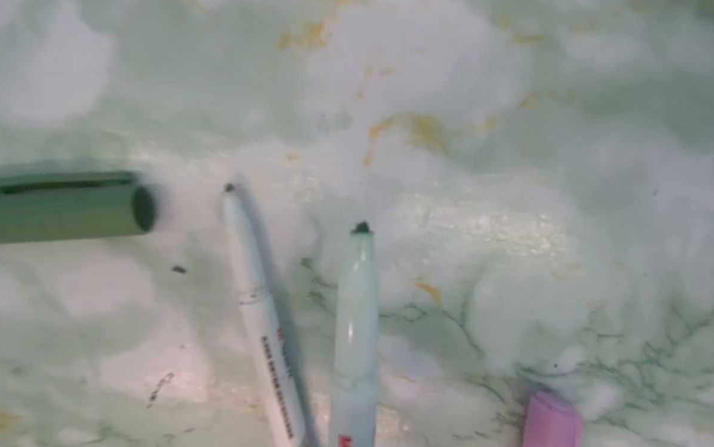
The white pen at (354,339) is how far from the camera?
about 7.7 cm
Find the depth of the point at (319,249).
about 11.6 cm
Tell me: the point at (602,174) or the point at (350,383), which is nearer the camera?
the point at (350,383)
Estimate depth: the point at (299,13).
about 10.9 cm
